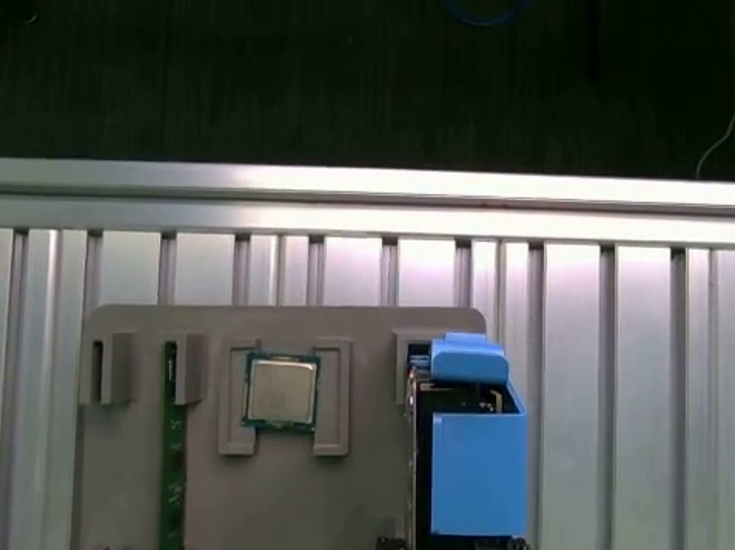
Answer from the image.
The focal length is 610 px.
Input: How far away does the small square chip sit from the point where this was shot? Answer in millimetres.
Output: Around 302 millimeters.
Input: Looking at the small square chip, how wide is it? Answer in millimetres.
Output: Around 35 millimeters.
